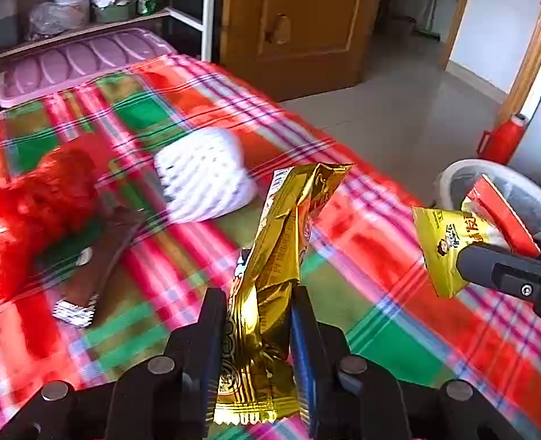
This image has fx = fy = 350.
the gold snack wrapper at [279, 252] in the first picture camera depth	11.8 centimeters
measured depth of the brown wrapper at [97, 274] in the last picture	18.4 centimeters
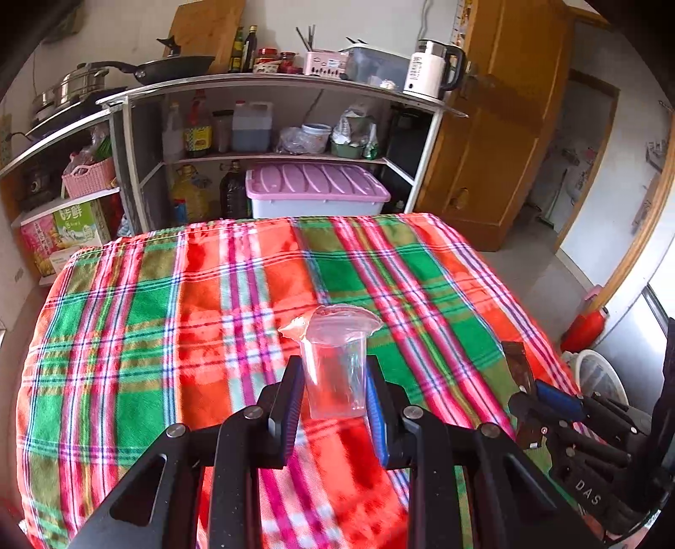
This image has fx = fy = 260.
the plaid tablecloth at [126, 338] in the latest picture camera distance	16.5 centimeters
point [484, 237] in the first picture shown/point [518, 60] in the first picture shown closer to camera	Point [484, 237] in the first picture shown
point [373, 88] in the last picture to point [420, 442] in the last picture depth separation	51.9 centimeters
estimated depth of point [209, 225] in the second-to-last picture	23.0 centimeters
